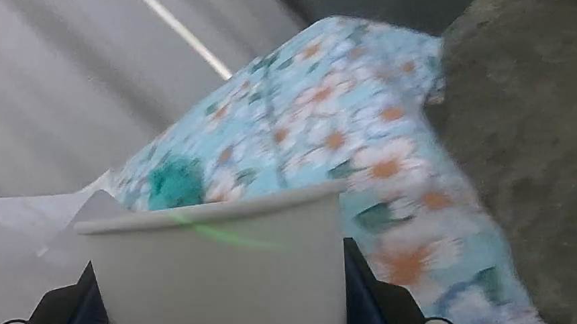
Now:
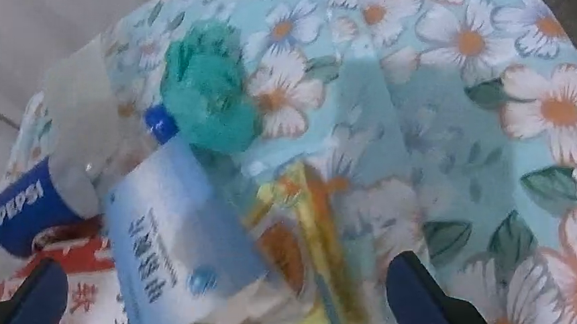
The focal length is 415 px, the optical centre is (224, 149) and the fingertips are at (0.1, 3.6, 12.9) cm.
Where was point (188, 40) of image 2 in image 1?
[161, 169]
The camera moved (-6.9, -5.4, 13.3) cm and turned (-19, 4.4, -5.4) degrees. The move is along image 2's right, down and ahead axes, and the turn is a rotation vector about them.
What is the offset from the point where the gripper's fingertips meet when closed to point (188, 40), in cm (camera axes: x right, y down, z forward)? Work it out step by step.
Same point in image 1: (161, 169)
Lens distortion: small
With the camera's turn undone = (161, 169) rotated by (19, -4.4, 5.4) degrees = (129, 19)
Parallax in x = 129 − 188 = -59 px
Pixels from centre = 129 − 224 = -95 px
Depth = (focal length × move right − pixels from centre × move ahead) / parallax = (415 × (-6.9) − (-95) × 13.3) / (-59) = (-2863.5 − (-1263.5)) / (-59) = -1600 / (-59) = 27.1 cm
Right of the camera ≈ -2.4 cm
Down from the camera ≈ -7.3 cm
From the fingertips = (right, down, depth) − fingertips = (-2.4, -7.3, 27.1) − (0.1, 3.6, 12.9) = (-2.5, -10.9, 14.2) cm
Is that point where the fingertips would close? no
